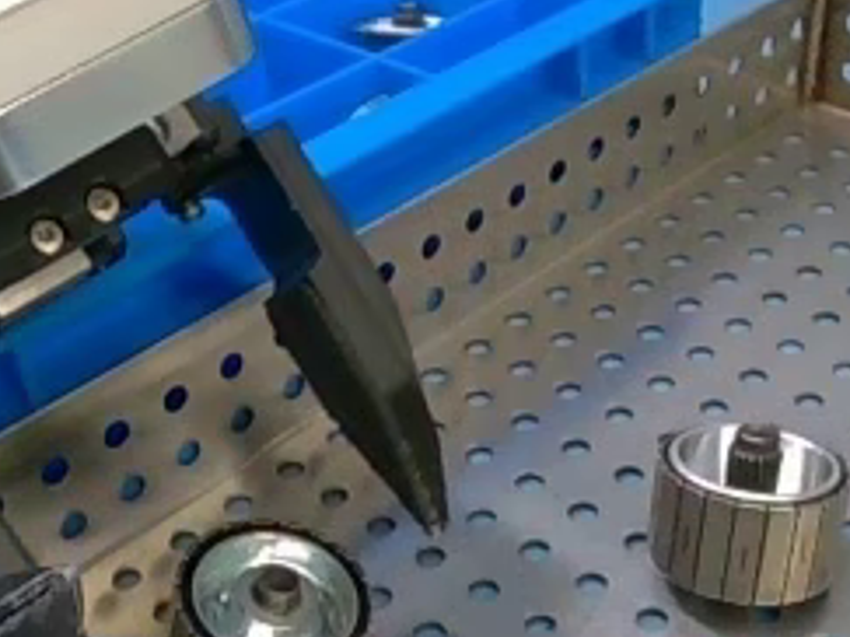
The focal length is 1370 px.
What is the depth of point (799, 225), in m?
0.36
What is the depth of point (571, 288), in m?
0.35
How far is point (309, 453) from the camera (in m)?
0.30
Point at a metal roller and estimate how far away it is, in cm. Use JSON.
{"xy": [750, 502], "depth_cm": 24.0}
